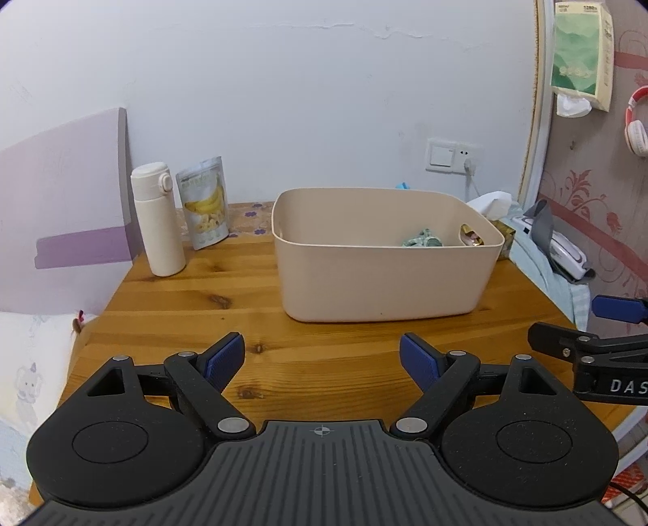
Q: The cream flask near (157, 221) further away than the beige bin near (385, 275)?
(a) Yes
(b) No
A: a
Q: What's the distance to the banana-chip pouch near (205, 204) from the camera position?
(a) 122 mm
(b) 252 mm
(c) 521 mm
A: c
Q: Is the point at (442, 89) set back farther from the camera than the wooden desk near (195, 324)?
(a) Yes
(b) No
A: a
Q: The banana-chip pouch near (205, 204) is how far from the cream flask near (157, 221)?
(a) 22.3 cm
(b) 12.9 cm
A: b
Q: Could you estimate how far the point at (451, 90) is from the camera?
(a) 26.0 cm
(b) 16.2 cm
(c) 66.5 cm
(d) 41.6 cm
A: c
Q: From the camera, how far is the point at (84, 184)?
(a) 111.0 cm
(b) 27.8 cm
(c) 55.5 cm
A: c
